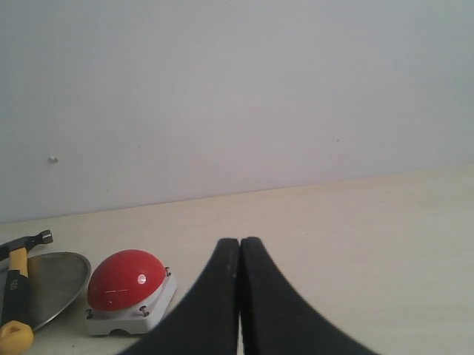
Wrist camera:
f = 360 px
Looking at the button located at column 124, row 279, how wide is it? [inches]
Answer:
4.0 in
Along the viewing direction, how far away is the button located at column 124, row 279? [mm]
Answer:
It's roughly 409 mm from the lens.
